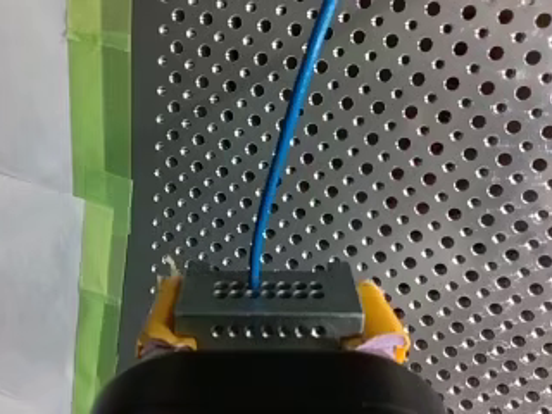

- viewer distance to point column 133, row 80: 37.1cm.
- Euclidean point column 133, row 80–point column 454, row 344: 29.5cm.
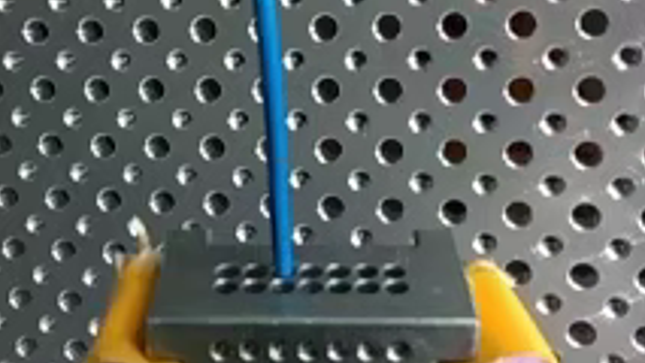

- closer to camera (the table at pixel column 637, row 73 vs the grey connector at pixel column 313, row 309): The grey connector.
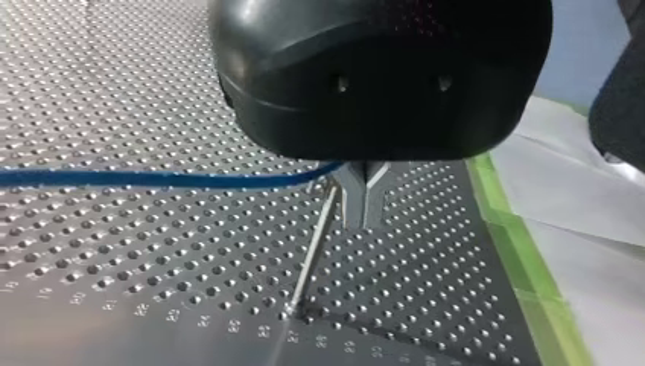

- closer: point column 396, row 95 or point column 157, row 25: Point column 396, row 95.
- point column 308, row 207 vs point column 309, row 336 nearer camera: Point column 309, row 336.
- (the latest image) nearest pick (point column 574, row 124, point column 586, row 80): Point column 574, row 124.
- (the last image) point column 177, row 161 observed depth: 43.2cm.
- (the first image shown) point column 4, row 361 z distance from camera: 50.5cm.
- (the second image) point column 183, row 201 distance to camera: 31.4cm.
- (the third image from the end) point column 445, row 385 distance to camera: 38.0cm.
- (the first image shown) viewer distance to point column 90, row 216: 41.6cm.
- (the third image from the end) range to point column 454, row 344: 36.9cm.
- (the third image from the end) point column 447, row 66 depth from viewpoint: 31.7cm.
